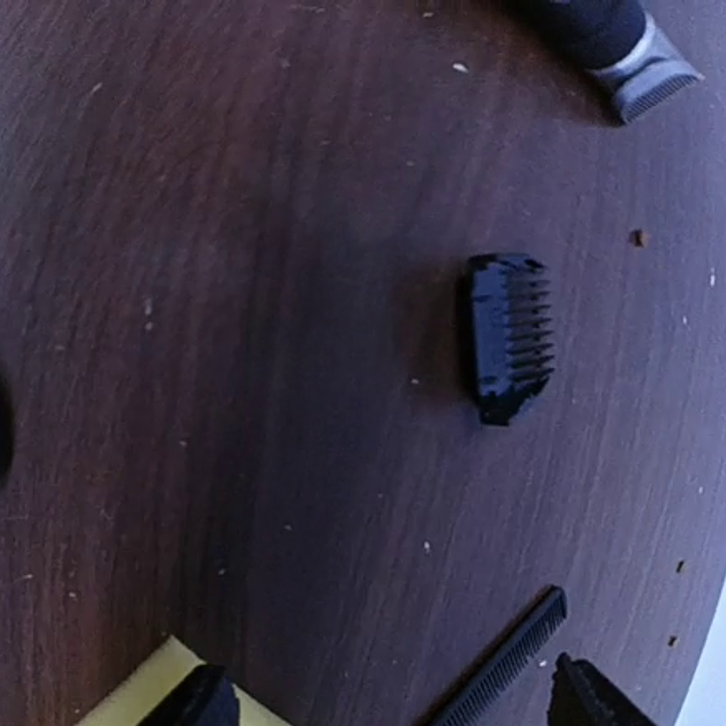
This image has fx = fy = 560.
Query: Turning the camera which way, right or left, would succeed in moving the black trimmer toward the centre of the frame?
a. left b. right
Result: b
Query: Would the comb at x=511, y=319 survive a crop that discards the right half of the image?
a. yes b. no
Result: b
Query: If someone blew on the black trimmer from the side facing away from the middle of the photo, which way would it drift in the image, left or right?
a. right b. left
Result: b
